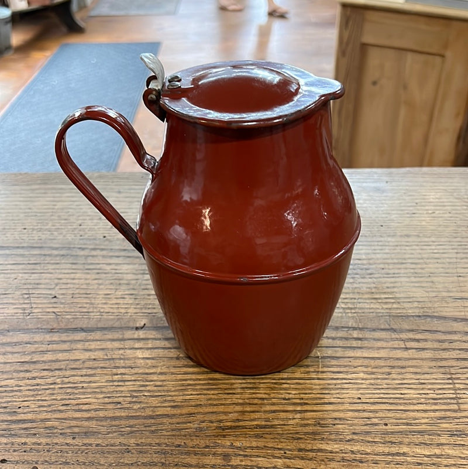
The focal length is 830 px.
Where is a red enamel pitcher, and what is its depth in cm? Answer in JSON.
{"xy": [238, 209], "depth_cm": 48.5}
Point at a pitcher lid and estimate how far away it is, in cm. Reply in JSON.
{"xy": [244, 93], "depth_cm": 48.8}
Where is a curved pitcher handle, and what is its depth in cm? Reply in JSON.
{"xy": [85, 182], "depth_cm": 53.6}
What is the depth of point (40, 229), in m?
0.706
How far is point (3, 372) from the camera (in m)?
0.565
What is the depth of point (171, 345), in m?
0.587
